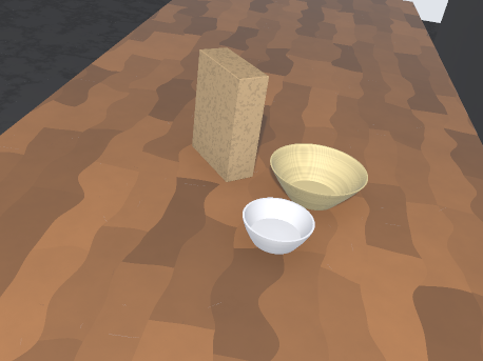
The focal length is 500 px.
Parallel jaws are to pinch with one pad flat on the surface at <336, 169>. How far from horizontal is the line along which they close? 35°
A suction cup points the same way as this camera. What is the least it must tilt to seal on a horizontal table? 58°
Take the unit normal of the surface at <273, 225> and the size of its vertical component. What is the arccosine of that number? 0°
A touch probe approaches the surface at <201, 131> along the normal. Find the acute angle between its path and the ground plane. 0°
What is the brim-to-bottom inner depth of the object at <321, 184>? 4.0 centimetres
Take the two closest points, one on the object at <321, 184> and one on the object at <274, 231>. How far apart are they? 1.4 centimetres
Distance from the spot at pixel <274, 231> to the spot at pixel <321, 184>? 13.4 centimetres
